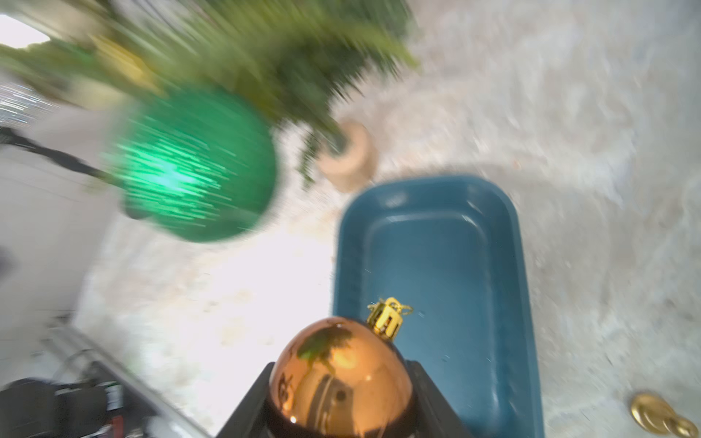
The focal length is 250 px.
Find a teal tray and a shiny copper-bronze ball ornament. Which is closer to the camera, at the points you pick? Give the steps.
Teal tray: at (429, 236), depth ≈ 29.6 cm
Shiny copper-bronze ball ornament: at (341, 391), depth ≈ 7.5 cm
Depths: 7.5 < 29.6
Closer to the camera: shiny copper-bronze ball ornament
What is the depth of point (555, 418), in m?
0.217
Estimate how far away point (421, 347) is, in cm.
27.0
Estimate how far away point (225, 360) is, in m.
0.365
